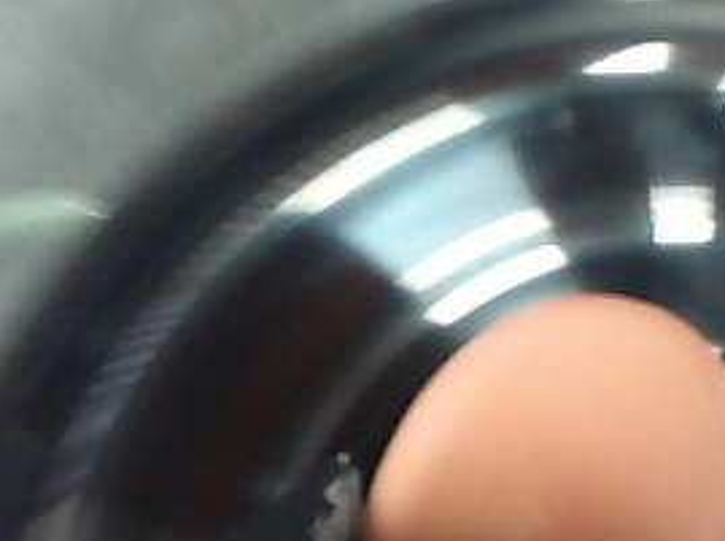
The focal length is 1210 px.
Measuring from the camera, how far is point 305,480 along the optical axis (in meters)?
0.25

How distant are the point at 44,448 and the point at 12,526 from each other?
0.045 ft

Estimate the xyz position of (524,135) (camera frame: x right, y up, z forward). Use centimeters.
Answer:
(2.8, 2.4, 21.0)

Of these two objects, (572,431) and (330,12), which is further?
(330,12)

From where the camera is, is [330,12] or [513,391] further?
[330,12]

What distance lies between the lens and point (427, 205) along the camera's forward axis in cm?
22.0

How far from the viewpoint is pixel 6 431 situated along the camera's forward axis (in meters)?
0.22

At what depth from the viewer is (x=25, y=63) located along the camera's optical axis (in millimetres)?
410

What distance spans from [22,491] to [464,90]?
0.10 m

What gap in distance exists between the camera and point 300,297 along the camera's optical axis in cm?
22.7

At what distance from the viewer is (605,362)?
0.12 m

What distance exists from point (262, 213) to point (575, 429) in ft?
0.36

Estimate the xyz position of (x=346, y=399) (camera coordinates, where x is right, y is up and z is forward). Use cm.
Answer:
(-0.3, -2.5, 24.2)

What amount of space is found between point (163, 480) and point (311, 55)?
81 mm

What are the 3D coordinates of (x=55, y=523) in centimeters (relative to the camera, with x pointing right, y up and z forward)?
(-5.1, -4.3, 22.1)

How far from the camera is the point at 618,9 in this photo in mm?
196

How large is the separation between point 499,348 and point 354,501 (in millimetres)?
22

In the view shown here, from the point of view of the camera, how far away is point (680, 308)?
0.24 metres

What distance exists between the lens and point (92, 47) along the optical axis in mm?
404

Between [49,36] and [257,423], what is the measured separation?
0.22 m
